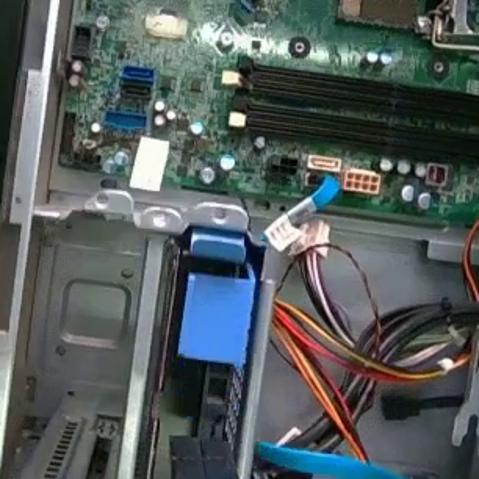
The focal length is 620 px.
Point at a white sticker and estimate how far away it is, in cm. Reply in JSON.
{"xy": [151, 157], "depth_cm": 27.3}
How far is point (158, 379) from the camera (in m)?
0.198
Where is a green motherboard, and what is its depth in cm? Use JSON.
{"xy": [251, 35], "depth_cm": 33.0}
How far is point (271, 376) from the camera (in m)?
0.347
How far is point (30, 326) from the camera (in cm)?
34.5
